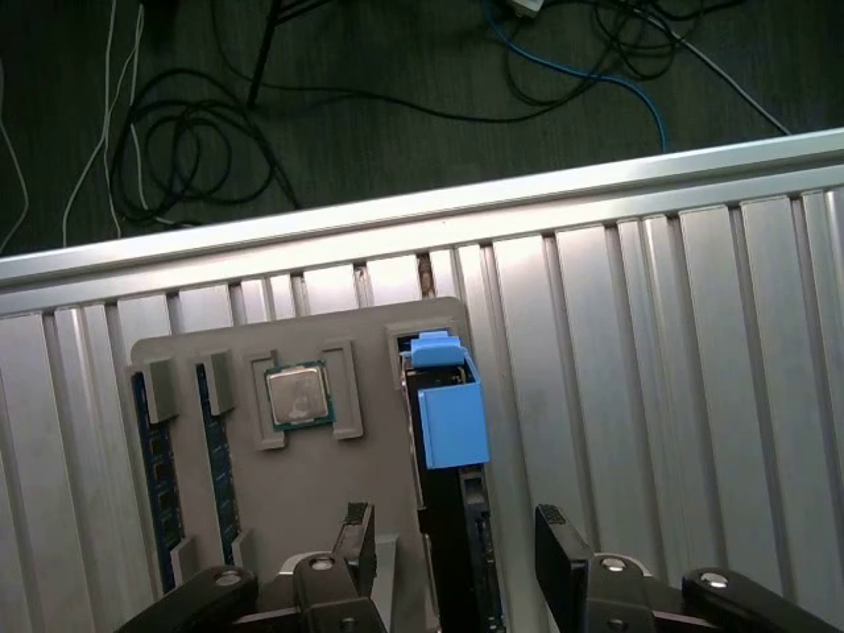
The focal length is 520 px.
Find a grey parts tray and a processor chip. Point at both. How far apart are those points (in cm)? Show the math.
Grey parts tray: at (297, 478), depth ≈ 32.0 cm
Processor chip: at (300, 401), depth ≈ 30.6 cm
Offset in the image plane ≈ 4.9 cm
Depth offset = 32.0 - 30.6 = 1.4 cm
Distance = √(offset in the image plane² + depth offset²) = √(4.9² + 1.4²) = 5.1 cm
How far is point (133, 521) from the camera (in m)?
0.327
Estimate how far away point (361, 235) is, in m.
0.327
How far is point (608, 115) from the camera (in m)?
1.165
